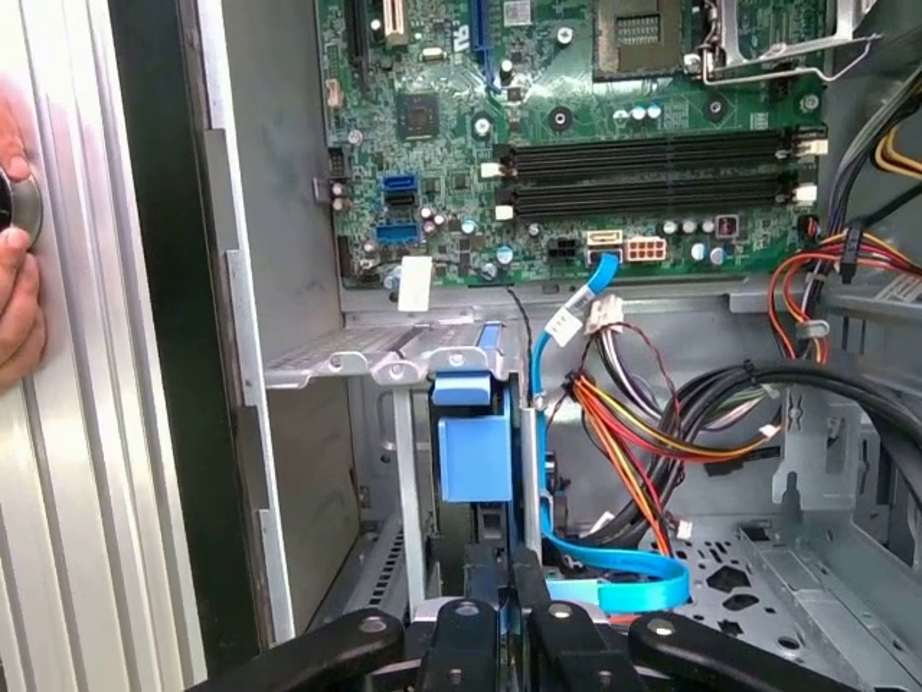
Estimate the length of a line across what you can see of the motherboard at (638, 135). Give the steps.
Real size ≈ 23.9 cm
Opposite edges: (329, 144), (823, 130)
Size in pixels = √((823 − 329)² + (144 − 130)²) = 494 px
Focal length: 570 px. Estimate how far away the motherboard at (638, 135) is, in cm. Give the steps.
Depth = focal length × real size / size in pixels = 570 × 23.9 / 494 = 27.6 cm
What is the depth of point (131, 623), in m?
0.378
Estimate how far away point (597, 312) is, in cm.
29.8
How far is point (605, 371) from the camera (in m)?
0.309
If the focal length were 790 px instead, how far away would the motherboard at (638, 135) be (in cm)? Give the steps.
Depth = focal length × real size / size in pixels = 790 × 23.9 / 494 = 38.2 cm
